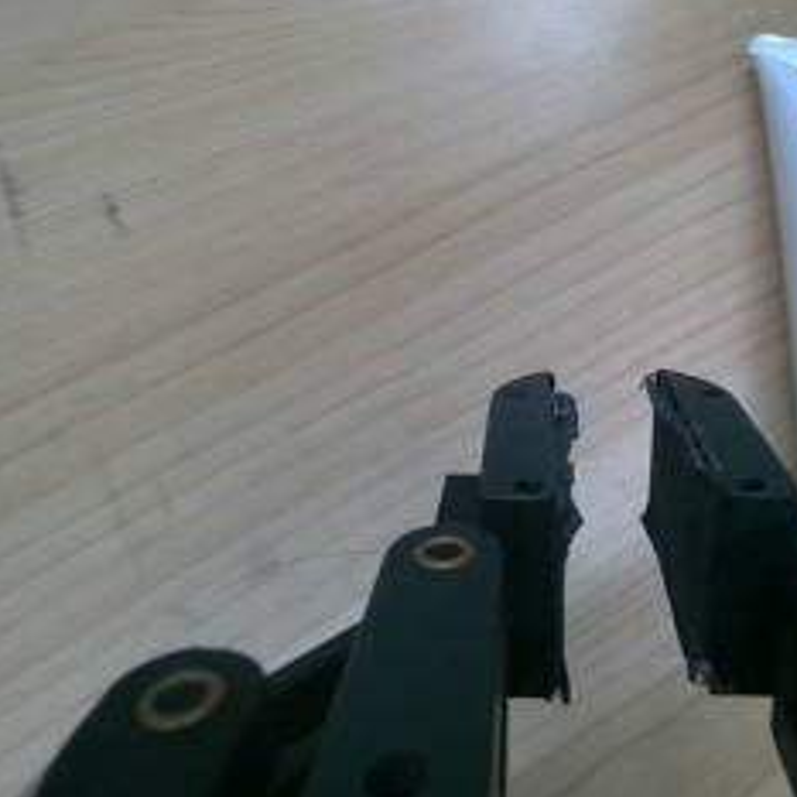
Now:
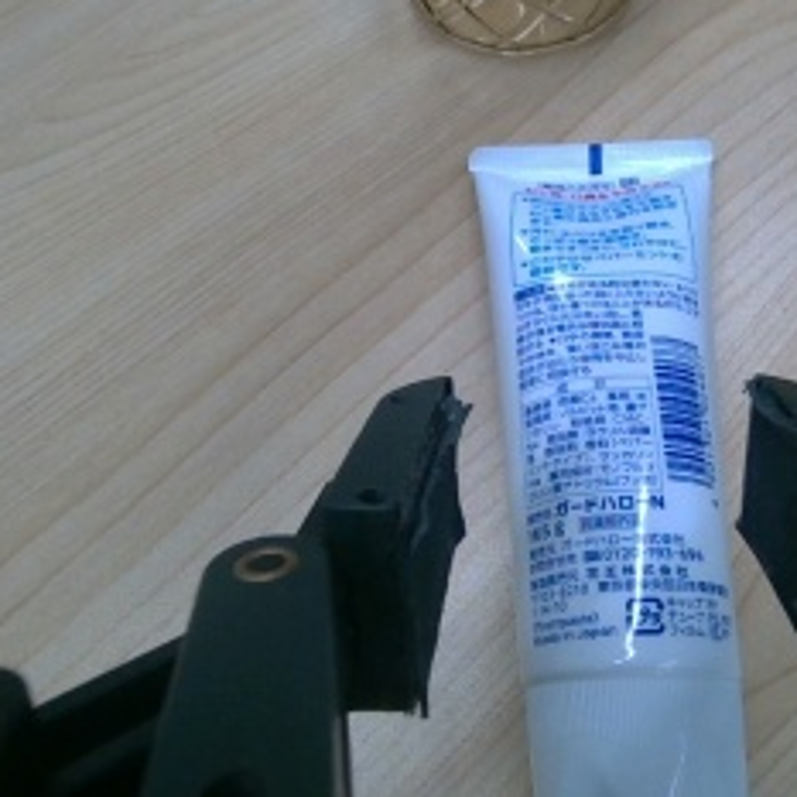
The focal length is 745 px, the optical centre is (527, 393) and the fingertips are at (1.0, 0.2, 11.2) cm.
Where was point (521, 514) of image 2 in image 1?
out of view
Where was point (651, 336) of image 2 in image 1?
out of view
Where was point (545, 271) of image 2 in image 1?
out of view
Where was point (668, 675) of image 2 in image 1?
out of view
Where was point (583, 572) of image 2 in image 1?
out of view
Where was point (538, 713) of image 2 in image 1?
out of view
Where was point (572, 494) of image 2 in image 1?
out of view
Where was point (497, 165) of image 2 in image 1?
[778, 52]
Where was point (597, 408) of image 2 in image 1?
out of view
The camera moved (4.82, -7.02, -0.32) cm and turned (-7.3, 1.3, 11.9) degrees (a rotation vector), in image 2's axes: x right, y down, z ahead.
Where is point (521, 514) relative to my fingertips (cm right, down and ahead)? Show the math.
In image 1: out of view, so can't triangulate
Depth by eye ≈ 14.2 cm
Right of the camera = (x - centre x) * depth / focal length = (521 - 527) * 14.2 / 745 = -0.1 cm
Down from the camera = (y - centre y) * depth / focal length = (514 - 393) * 14.2 / 745 = 2.3 cm
Offset = (right, down, depth) - fingertips = (-0.1, 2.3, 14.2) - (1.0, 0.2, 11.2) = (-1.1, 2.1, 3.0) cm
Between the fingers? no
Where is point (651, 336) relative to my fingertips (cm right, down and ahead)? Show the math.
In image 1: out of view, so can't triangulate
Depth by eye ≈ 15.1 cm
Right of the camera = (x - centre x) * depth / focal length = (651 - 527) * 15.1 / 745 = 2.5 cm
Down from the camera = (y - centre y) * depth / focal length = (336 - 393) * 15.1 / 745 = -1.2 cm
Offset = (right, down, depth) - fingertips = (2.5, -1.2, 15.1) - (1.0, 0.2, 11.2) = (1.5, -1.4, 3.9) cm
Between the fingers? no
